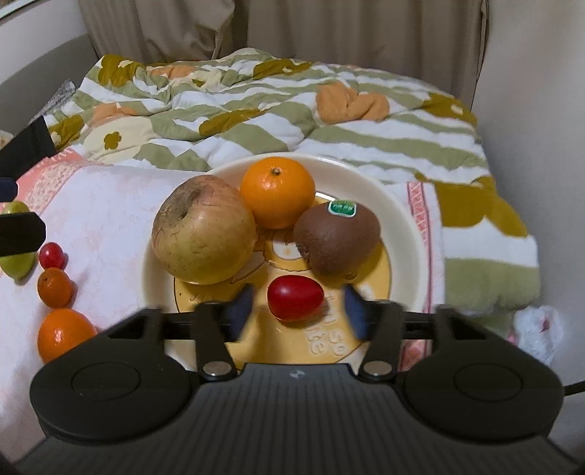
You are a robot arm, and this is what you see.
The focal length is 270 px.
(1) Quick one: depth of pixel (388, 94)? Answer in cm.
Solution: 75.2
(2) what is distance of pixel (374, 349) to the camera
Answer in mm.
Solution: 66
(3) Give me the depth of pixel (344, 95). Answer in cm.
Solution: 71.8
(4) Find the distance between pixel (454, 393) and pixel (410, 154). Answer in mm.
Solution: 624
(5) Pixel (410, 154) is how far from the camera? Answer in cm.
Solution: 58.5
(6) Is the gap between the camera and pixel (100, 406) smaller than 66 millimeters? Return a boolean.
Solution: True
